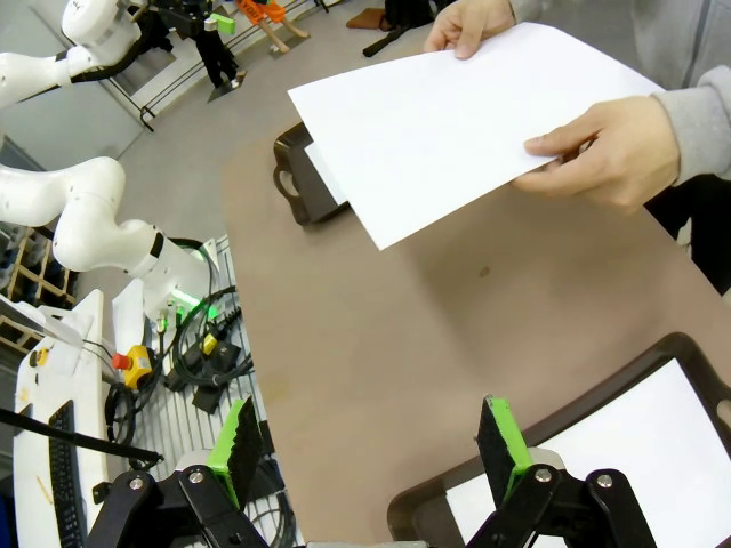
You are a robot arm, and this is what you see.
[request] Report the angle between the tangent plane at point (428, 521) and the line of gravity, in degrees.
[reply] 87
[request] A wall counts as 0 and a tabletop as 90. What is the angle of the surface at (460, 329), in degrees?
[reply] 90
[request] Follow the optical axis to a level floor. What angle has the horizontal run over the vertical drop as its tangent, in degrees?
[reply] 38
